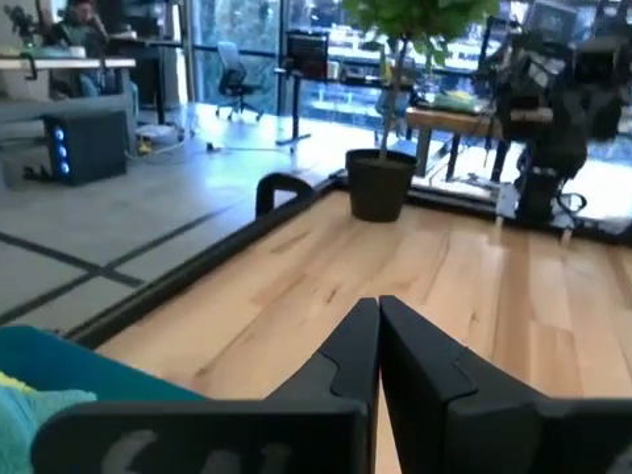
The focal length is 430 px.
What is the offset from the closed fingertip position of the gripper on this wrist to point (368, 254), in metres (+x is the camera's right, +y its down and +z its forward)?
(0.056, 0.004, 0.472)

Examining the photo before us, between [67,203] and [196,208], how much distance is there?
819mm

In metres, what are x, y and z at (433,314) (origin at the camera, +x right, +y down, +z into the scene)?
(0.128, 0.084, 0.456)

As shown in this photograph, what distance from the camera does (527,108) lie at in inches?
20.79

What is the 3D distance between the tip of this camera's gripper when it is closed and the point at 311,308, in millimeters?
351

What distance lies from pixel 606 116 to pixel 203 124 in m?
5.115

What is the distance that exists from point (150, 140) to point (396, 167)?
3.882 meters

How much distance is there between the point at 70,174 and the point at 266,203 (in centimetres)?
291.3

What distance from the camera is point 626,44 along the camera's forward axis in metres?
0.481

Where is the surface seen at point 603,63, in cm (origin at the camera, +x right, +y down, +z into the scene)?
(33.5, -20.2, 47.9)

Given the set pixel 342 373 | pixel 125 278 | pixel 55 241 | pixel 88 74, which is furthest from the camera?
pixel 88 74

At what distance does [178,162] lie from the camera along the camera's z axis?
386.6 cm

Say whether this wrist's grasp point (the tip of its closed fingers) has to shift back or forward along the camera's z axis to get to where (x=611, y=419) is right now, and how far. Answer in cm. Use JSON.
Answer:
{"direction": "back", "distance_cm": 7.5}

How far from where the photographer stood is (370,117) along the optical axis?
4797mm

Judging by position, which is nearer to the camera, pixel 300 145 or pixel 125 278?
pixel 125 278

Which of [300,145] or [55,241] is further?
[300,145]

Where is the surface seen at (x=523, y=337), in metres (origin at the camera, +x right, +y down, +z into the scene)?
(0.214, 0.104, 0.427)

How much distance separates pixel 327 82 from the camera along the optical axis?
4.569 metres

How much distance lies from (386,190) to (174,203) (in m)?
2.538

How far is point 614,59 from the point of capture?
47.3cm

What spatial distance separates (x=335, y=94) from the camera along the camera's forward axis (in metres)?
4.826

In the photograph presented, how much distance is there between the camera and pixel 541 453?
0.035 metres

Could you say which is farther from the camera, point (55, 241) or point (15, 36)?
point (15, 36)

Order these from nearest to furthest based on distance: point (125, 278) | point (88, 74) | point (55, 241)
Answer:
point (125, 278) < point (55, 241) < point (88, 74)

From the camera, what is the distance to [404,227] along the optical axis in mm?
682

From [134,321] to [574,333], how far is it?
17.68 inches

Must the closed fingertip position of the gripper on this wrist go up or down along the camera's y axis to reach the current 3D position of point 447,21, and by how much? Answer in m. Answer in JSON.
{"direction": "up", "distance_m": 0.319}
